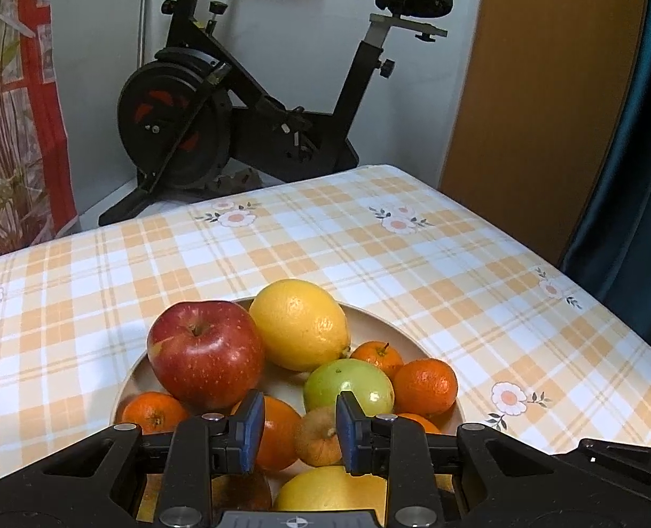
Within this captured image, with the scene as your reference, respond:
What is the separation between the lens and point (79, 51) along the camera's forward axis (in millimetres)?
1033

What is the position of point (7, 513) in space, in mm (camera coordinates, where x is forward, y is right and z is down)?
(42, -55, 42)

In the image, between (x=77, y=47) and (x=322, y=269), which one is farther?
(x=77, y=47)

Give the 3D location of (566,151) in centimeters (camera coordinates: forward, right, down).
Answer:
(64.7, 46.5, -22.8)

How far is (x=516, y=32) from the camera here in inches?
22.36

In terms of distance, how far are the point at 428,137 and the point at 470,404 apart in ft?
3.87

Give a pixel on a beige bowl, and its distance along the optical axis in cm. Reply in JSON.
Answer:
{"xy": [387, 330], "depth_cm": 25.9}

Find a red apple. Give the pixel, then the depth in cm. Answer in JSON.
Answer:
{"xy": [206, 353], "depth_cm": 18.7}

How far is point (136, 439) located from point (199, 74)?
3.925 feet

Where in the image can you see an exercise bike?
[253,104]

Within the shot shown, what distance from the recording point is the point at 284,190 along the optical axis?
471 mm

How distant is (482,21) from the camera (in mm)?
582

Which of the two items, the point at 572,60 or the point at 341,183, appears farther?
the point at 572,60

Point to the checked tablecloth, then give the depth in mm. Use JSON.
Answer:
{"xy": [413, 264], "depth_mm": 370}

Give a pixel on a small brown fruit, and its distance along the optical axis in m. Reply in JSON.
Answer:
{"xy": [318, 436], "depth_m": 0.157}

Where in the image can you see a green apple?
(349, 384)

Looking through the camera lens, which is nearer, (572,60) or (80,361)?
(80,361)

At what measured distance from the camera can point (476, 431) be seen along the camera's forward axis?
93 mm

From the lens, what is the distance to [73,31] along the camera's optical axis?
3.185 feet

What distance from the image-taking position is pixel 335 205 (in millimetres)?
450

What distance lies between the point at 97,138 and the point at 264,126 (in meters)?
0.66

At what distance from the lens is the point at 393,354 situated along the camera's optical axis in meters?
0.24

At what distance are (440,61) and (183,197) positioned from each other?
38.97 inches
